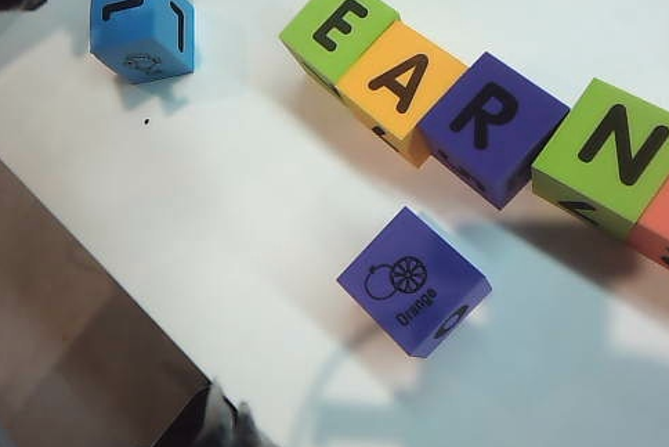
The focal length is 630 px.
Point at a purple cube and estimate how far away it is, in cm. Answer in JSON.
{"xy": [487, 129], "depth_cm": 31.3}
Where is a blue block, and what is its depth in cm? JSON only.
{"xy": [140, 15], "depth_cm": 41.5}
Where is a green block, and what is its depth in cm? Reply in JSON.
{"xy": [343, 18], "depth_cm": 35.7}
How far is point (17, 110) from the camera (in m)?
0.508
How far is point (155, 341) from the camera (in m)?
1.371
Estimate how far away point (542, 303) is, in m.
0.333
